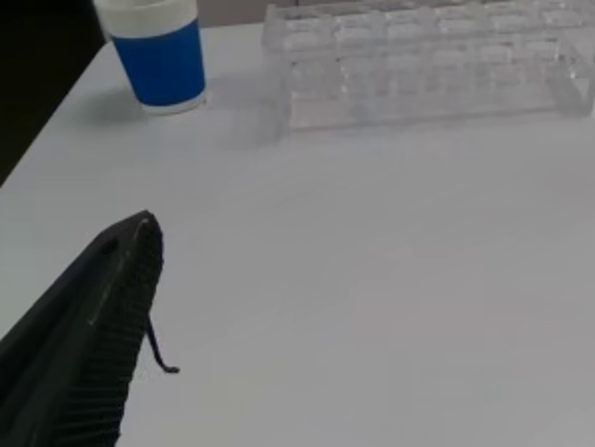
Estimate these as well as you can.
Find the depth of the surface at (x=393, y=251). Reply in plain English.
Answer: That's 371 millimetres.
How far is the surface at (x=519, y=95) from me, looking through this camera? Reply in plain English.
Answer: Around 476 millimetres.
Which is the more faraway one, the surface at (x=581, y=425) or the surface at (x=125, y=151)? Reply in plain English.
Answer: It's the surface at (x=125, y=151).
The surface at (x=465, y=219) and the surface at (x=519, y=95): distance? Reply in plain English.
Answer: Close to 144 millimetres.
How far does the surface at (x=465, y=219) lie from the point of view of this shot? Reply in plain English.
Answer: I'd say 386 millimetres.
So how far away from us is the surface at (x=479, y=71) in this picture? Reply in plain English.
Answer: It's 462 millimetres away.
